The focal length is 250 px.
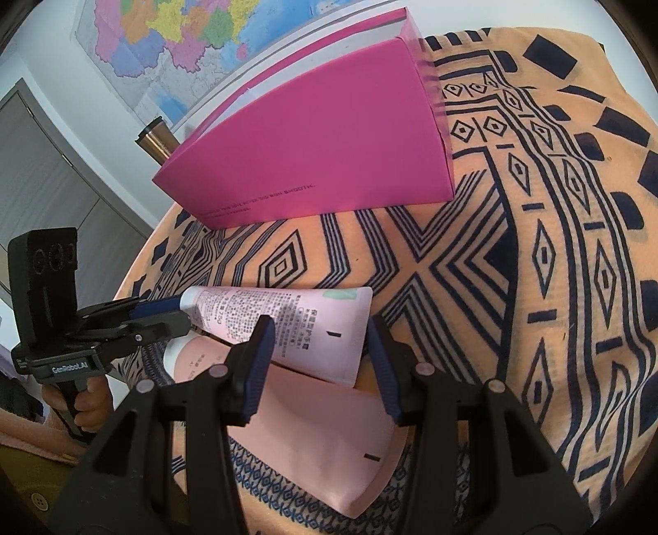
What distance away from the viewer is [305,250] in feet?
0.623

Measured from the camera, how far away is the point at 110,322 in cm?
16.2

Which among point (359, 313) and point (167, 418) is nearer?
point (167, 418)

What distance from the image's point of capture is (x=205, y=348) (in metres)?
0.144

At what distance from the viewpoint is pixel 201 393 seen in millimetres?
64

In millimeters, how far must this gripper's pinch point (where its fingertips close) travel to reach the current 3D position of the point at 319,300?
16

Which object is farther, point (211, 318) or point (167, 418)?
point (211, 318)

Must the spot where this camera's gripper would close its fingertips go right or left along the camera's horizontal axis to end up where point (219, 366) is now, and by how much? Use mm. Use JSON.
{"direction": "left", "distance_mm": 36}

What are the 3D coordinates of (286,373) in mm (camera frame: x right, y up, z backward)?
(-16, -58, -118)

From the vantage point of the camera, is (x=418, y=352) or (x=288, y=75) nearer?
(x=418, y=352)

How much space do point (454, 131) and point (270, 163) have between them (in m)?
0.161

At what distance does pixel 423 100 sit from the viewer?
0.314 feet

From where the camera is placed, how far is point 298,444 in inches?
3.53

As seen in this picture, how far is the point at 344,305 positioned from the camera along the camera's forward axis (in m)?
0.129

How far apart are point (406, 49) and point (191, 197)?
24.7cm

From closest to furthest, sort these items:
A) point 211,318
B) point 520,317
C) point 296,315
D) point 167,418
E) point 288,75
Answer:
point 167,418, point 520,317, point 296,315, point 211,318, point 288,75

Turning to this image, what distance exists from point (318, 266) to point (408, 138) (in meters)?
0.101

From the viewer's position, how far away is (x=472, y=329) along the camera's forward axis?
0.317 ft

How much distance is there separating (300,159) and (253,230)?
112 mm

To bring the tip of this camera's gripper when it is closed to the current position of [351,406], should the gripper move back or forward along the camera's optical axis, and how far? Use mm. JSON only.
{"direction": "back", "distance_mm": 33}

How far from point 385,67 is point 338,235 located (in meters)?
0.117

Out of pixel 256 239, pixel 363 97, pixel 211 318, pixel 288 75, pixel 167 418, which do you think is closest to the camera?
pixel 167 418

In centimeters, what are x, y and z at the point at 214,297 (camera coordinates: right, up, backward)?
(-7.3, -2.7, -16.5)

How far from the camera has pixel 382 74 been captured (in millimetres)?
91

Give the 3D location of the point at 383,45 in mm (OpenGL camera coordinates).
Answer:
(27, 92, -78)

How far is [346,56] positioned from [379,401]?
15.4 centimetres

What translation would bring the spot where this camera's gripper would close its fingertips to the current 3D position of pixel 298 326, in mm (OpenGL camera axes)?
(-12, 1, -1)
